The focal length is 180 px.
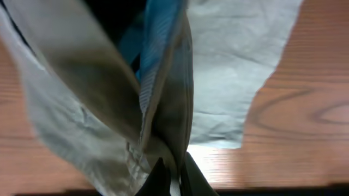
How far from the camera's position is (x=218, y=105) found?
0.266 m

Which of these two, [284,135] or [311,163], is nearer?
[284,135]

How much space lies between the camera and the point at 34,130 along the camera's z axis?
0.284m

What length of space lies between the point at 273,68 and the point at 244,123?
91 mm

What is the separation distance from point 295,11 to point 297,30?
23 millimetres

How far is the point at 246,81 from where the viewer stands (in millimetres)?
251

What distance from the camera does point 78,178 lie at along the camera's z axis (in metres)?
0.326

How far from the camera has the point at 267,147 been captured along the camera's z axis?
11.71 inches

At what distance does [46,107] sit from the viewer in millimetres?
268

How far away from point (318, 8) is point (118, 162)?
370mm

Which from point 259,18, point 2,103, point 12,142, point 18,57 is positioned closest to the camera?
point 259,18

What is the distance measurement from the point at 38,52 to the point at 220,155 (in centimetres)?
31.4

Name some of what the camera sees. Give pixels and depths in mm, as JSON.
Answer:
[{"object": "shorts", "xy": [229, 65], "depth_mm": 242}]

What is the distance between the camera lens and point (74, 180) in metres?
0.328

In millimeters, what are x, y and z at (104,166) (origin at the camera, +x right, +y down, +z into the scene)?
(-127, 123, 315)

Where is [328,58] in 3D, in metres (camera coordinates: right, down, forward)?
(0.207, -0.053, 0.238)

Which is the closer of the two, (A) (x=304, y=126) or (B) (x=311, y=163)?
(A) (x=304, y=126)

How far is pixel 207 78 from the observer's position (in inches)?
9.80
